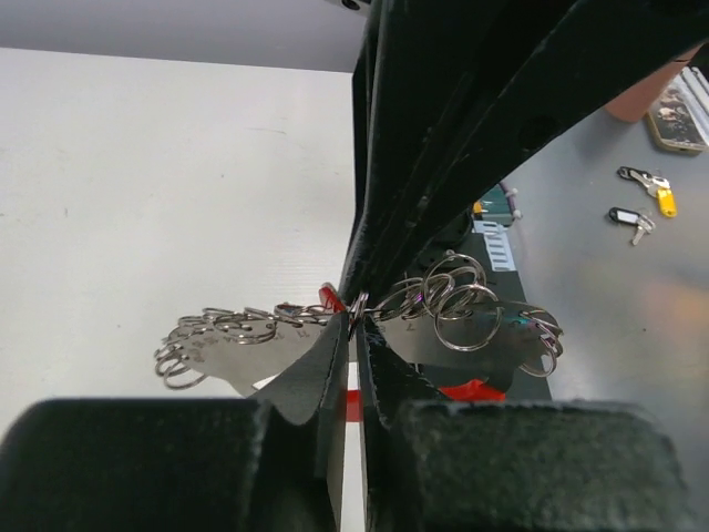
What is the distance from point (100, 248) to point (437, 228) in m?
0.447

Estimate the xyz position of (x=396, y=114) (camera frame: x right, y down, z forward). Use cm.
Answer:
(0.9, -3.5, 9.5)

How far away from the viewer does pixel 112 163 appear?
1.694 ft

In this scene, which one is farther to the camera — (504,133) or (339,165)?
(339,165)

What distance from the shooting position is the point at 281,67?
71.1cm

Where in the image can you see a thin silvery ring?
(357, 305)

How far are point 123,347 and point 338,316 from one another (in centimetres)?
34.4

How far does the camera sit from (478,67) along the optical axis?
0.084m

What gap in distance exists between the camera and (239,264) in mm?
465

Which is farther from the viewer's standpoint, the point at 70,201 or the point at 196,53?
the point at 196,53

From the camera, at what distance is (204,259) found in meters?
0.463

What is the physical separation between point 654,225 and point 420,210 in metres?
0.588

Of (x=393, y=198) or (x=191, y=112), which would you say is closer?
(x=393, y=198)

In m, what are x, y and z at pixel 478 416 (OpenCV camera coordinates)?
(0.009, 0.011, 0.033)

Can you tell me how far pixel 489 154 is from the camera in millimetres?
99

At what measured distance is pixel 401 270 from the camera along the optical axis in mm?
134

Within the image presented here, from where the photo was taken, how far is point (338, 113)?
1.985ft

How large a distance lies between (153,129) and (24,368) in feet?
1.049
